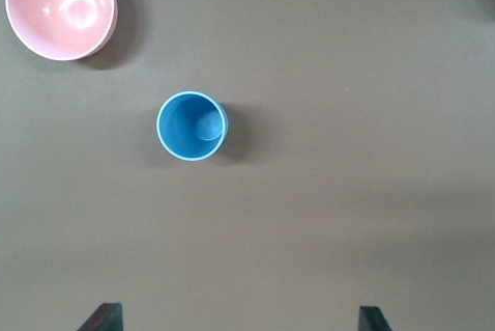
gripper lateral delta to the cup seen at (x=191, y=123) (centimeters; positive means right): -9.6
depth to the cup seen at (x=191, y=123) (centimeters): 55.5
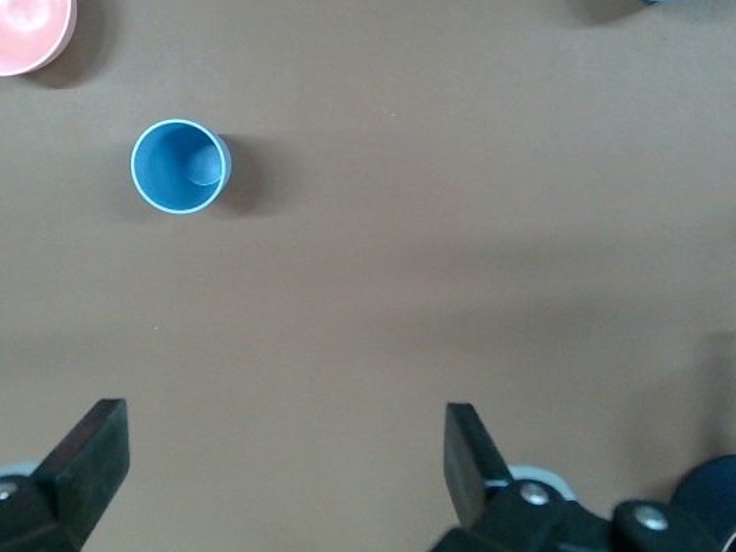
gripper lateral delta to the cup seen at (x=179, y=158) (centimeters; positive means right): -13.4
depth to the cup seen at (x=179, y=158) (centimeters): 54.1
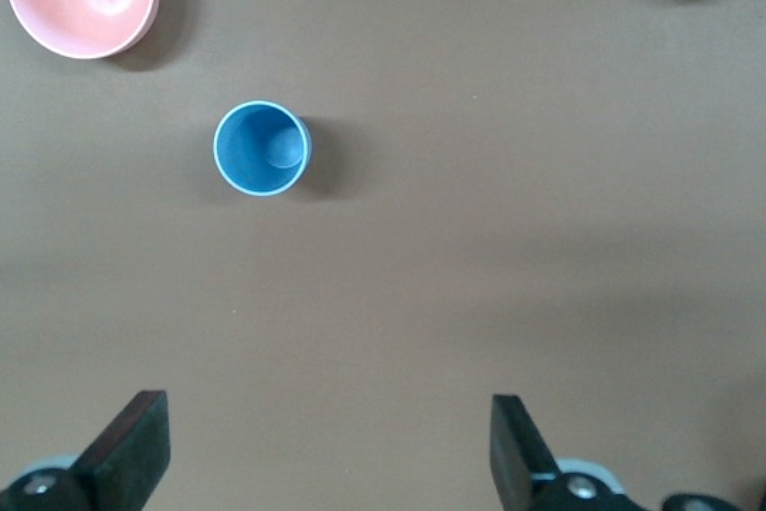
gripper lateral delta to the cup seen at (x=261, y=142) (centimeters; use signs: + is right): -9.6
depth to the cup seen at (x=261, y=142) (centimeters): 55.4
